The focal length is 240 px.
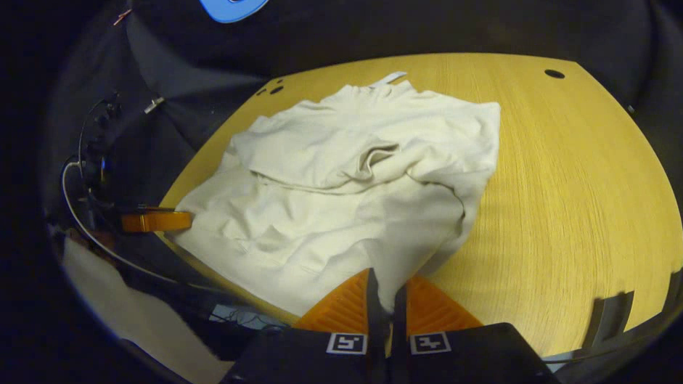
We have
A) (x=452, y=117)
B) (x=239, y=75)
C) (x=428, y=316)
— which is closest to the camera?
(x=428, y=316)

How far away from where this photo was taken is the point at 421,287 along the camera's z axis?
117 millimetres

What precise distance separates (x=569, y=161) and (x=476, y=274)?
0.791ft

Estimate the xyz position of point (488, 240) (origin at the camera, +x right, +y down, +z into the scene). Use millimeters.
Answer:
(159, 66, 217)

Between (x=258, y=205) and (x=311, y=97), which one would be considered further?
(x=311, y=97)

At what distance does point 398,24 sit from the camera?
462mm

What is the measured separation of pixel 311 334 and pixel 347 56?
2.533ft

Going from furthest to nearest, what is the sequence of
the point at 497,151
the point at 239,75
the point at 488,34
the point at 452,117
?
the point at 239,75, the point at 488,34, the point at 452,117, the point at 497,151

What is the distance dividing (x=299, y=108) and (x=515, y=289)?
1.917 feet

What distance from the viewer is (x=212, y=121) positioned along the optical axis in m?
0.859

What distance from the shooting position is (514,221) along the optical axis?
21.4 centimetres

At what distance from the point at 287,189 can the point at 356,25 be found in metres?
0.536

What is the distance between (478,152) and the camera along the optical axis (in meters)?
0.275

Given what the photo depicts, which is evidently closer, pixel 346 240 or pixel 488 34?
pixel 346 240

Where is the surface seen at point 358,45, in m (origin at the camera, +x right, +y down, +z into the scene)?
(0.031, -0.489, 0.566)

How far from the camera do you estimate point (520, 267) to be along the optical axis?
18.2 cm

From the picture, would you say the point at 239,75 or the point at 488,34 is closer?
the point at 488,34

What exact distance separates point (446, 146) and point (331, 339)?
0.306m

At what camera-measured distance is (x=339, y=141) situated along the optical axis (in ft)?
1.254

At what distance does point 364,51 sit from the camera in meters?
0.589

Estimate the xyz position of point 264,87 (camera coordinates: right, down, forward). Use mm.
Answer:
(-344, -482, 859)

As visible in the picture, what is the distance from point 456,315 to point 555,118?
43.4 centimetres

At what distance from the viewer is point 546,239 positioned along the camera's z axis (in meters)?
0.182
